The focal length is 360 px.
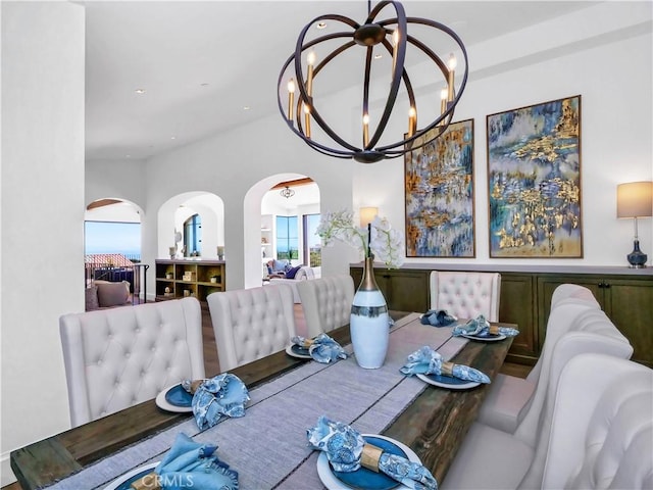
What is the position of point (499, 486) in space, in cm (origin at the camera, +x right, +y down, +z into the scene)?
(53, 74, 109)

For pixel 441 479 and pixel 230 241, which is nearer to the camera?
pixel 441 479

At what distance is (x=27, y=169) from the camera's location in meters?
2.12

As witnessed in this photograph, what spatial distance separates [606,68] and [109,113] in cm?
608

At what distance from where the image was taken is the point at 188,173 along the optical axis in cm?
709

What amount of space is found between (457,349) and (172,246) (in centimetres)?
769

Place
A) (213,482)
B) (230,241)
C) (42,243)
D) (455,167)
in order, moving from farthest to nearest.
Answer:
1. (230,241)
2. (455,167)
3. (42,243)
4. (213,482)

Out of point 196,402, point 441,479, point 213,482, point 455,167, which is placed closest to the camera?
point 213,482

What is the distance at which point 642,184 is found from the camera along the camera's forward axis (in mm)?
2926

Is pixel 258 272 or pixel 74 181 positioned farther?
pixel 258 272

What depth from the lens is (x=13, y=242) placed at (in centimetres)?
207

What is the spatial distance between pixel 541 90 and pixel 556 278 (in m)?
1.88

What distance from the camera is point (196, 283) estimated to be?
23.2 feet

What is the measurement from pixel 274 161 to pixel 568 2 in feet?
12.8

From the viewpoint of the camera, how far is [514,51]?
3.48 metres

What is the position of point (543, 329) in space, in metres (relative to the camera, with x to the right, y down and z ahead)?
(2.00, 0.78, 3.29)

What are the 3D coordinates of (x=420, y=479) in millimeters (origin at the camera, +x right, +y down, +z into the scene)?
(189, 470, 716)

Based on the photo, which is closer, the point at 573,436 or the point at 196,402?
the point at 573,436

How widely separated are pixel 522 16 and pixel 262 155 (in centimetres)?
383

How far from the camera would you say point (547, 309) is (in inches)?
129

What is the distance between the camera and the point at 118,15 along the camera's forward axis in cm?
299

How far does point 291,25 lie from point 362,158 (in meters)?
2.32

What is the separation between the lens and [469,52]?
147 inches
